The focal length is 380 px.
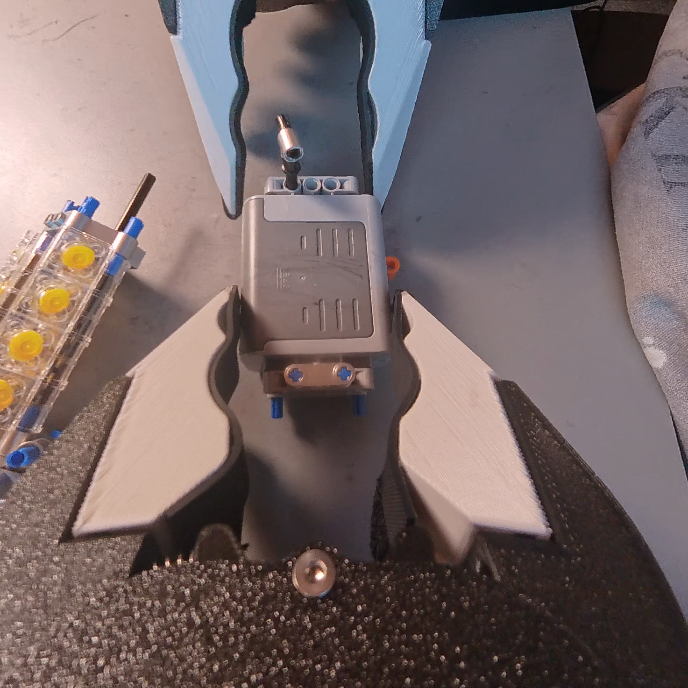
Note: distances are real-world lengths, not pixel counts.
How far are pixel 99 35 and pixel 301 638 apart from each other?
285 millimetres

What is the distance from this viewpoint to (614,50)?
34.5 cm

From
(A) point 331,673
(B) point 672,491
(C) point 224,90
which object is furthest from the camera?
(B) point 672,491

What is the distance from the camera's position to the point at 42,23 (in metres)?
0.191

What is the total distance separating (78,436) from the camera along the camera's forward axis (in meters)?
0.073

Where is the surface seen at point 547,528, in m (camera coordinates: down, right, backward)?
(0.030, 0.033, -0.065)

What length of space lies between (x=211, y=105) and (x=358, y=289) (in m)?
0.088

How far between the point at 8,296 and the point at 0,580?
0.367ft

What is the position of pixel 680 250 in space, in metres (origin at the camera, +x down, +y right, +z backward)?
(-0.039, 0.138, -0.165)

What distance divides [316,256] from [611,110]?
0.725ft

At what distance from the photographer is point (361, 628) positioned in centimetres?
4.8

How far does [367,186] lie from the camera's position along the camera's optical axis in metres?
0.159

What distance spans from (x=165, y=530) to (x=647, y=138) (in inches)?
9.65

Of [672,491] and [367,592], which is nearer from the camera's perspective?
[367,592]

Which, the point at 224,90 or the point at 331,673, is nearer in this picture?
the point at 331,673

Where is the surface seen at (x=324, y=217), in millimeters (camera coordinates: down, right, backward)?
(-49, -9, -144)

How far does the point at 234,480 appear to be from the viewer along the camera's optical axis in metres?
0.071

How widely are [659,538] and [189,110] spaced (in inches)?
11.21

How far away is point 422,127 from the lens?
0.200 metres

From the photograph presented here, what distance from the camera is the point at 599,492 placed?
0.233 feet

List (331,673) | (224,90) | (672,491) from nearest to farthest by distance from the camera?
(331,673) < (224,90) < (672,491)

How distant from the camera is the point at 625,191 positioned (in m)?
0.186

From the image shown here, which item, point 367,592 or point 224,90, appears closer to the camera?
point 367,592
